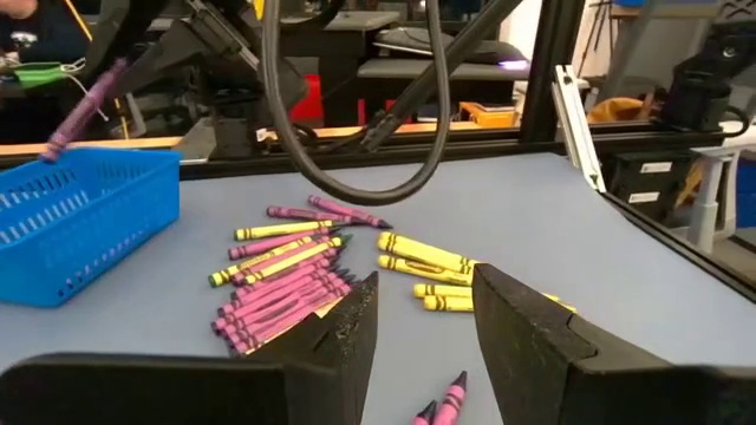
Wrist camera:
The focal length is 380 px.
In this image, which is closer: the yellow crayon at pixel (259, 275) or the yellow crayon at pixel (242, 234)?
The yellow crayon at pixel (259, 275).
